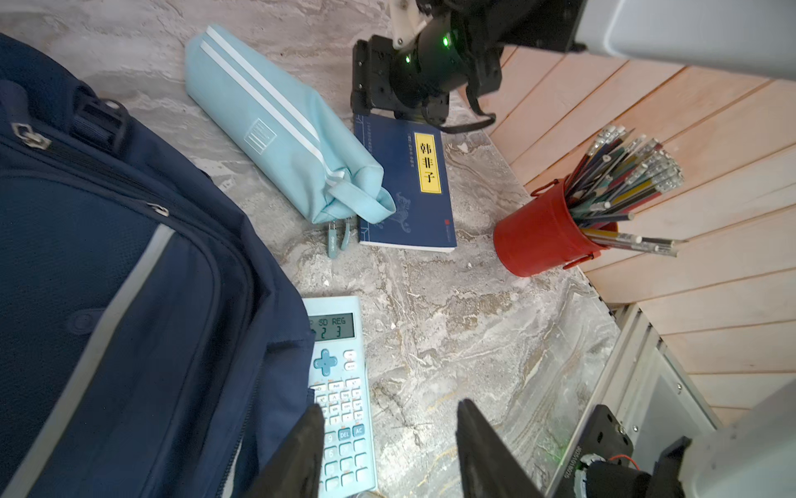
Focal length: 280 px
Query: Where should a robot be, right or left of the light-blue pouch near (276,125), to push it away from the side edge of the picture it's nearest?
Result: left
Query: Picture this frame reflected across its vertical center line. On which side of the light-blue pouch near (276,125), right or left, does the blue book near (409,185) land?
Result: left
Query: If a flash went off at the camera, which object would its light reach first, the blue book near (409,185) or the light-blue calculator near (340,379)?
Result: the light-blue calculator
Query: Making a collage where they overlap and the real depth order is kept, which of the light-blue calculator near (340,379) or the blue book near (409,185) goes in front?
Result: the light-blue calculator
